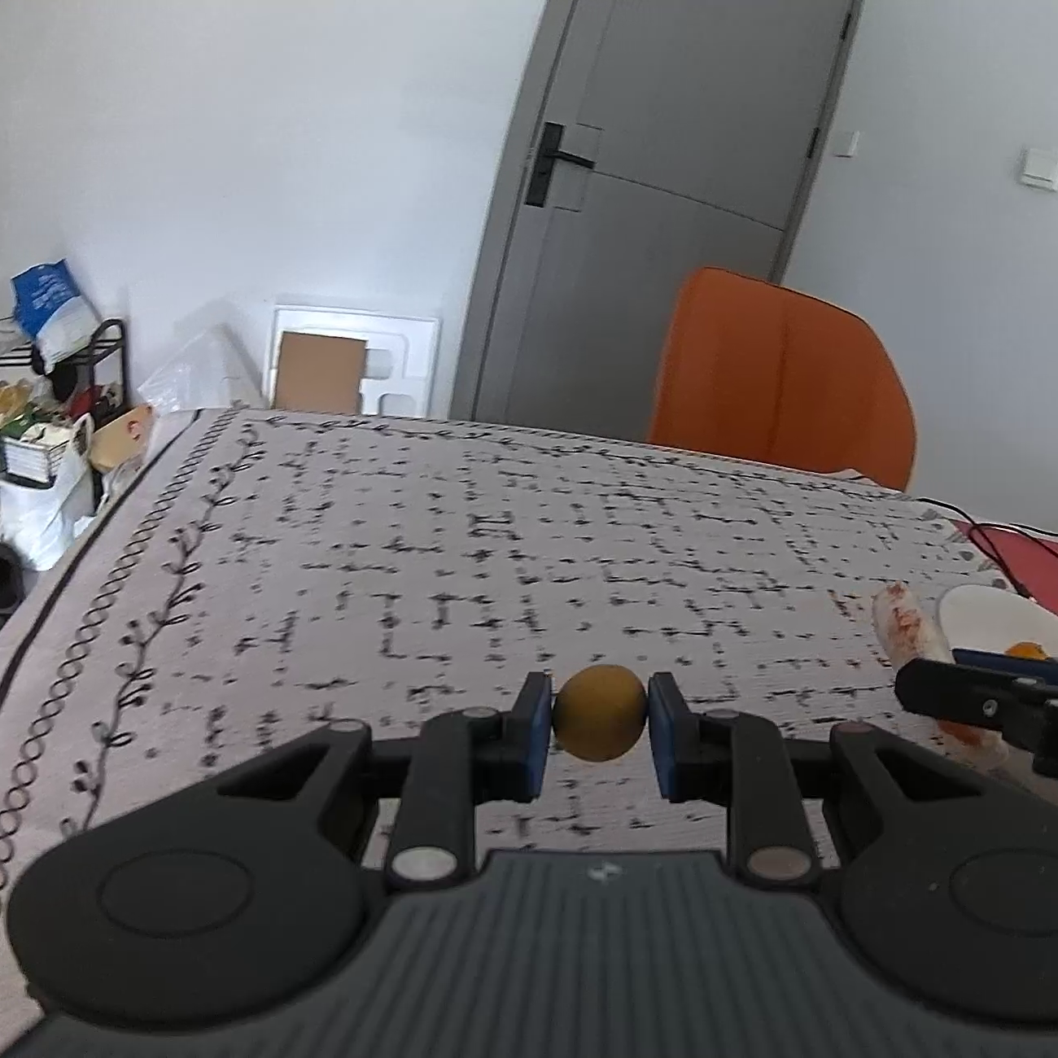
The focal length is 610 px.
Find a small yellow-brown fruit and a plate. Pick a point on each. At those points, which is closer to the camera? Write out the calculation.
Small yellow-brown fruit: pixel (601, 710), depth ~ 13.3 cm
Plate: pixel (977, 615), depth ~ 35.1 cm
Comparison: 13.3 < 35.1
Answer: small yellow-brown fruit
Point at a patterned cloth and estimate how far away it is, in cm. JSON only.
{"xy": [290, 574], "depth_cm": 26.3}
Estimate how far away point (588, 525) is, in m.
0.373
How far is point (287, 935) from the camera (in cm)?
4.4
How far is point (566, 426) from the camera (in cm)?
177.0
